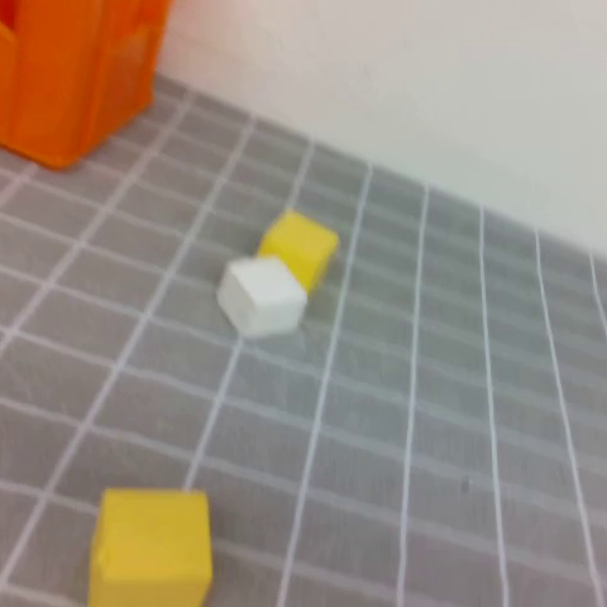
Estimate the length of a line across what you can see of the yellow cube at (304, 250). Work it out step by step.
Physical span ≈ 3.8 cm
Endpoints: (272, 226), (326, 266)
Span in pixels = √((326 − 272)² + (266 − 226)²) = 67 px
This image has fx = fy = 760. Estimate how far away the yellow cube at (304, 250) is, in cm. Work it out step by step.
Distance = focal length × physical span ÷ span in pixels = 760 × 3.8 ÷ 67 = 43.1 cm
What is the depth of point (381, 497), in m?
0.362
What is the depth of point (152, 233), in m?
0.451
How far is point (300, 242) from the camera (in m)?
0.438
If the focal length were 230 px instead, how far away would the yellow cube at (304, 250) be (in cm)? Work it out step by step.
Distance = focal length × physical span ÷ span in pixels = 230 × 3.8 ÷ 67 = 13.0 cm
